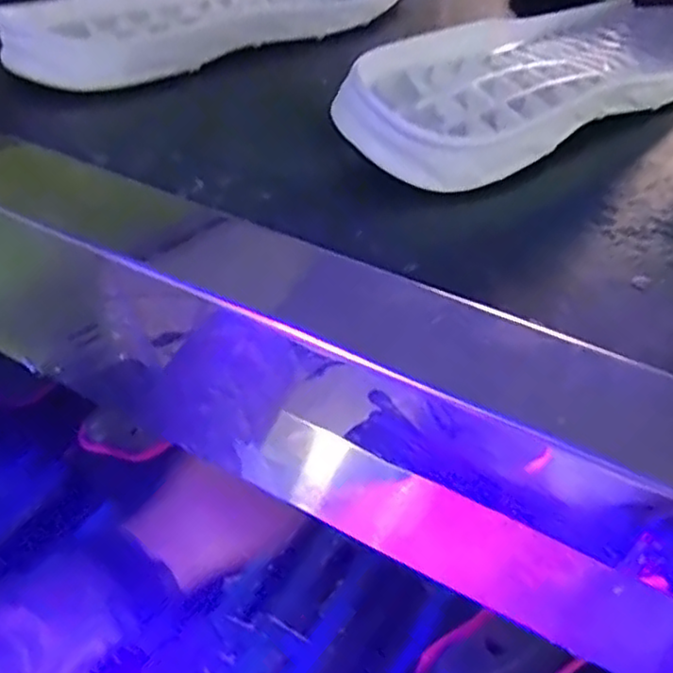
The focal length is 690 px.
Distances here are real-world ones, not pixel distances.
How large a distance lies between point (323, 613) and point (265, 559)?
63 millimetres

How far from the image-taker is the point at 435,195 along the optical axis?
0.287m

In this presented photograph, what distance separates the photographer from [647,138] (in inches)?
13.56

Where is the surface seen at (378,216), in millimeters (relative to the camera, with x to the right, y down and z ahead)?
(18, -50, 293)

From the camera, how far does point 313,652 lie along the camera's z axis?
20.25 inches

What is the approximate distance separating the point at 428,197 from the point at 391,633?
37.4 centimetres

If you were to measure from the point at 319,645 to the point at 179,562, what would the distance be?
0.548 feet

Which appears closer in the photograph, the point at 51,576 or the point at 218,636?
the point at 51,576

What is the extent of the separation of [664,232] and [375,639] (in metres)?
0.387

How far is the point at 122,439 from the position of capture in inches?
22.19

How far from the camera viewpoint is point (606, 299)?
0.239 metres

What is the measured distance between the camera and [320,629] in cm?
52.9

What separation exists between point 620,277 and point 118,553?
301mm

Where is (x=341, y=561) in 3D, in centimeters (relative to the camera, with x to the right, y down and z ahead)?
(0.4, 18.6, 56.8)

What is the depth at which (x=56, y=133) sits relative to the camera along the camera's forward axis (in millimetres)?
361

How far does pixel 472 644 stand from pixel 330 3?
0.393 metres

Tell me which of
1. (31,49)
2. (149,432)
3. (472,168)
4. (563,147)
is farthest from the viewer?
(149,432)

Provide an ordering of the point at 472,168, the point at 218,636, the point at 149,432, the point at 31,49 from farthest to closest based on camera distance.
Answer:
the point at 149,432, the point at 218,636, the point at 31,49, the point at 472,168

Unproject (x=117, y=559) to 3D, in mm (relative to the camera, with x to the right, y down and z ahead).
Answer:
(-122, 124, 386)

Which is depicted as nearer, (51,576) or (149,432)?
(51,576)

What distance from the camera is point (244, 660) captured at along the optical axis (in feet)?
1.650

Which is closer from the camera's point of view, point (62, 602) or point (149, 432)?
point (62, 602)

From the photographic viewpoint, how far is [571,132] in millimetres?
315
